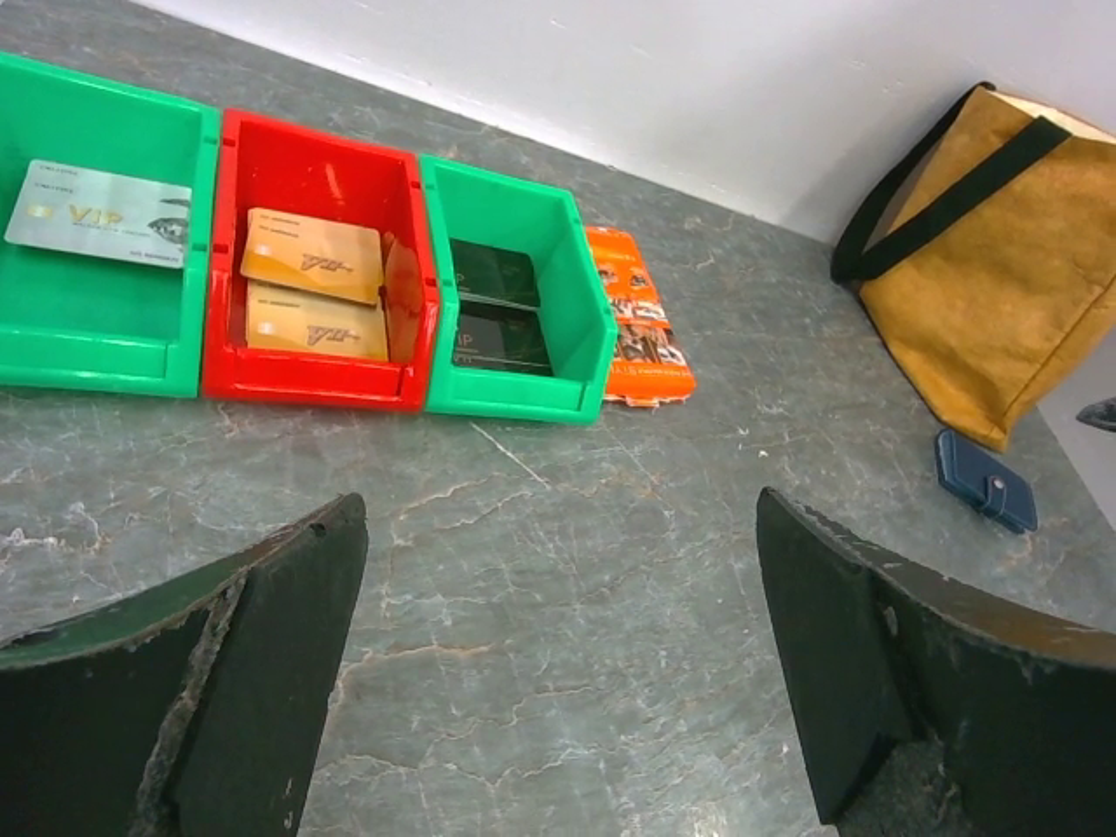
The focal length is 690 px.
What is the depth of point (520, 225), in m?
0.527
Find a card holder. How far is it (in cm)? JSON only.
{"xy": [970, 471], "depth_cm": 66.4}
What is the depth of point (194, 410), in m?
0.379
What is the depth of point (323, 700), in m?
0.122
